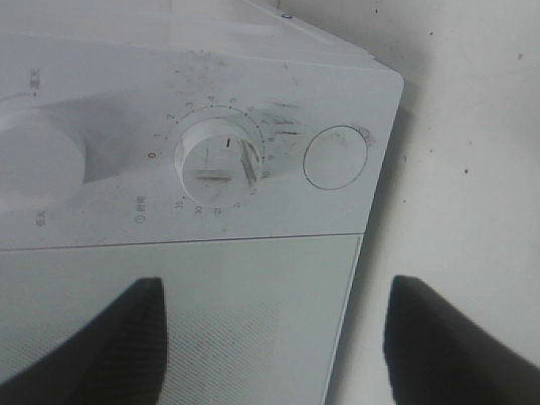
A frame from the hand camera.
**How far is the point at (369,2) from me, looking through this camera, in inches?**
12.3

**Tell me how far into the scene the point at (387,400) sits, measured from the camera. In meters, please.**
0.299

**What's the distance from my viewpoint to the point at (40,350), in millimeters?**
255

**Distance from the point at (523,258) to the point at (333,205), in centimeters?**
9.7

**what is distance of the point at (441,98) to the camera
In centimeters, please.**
24.9

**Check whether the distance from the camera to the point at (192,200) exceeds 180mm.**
Yes

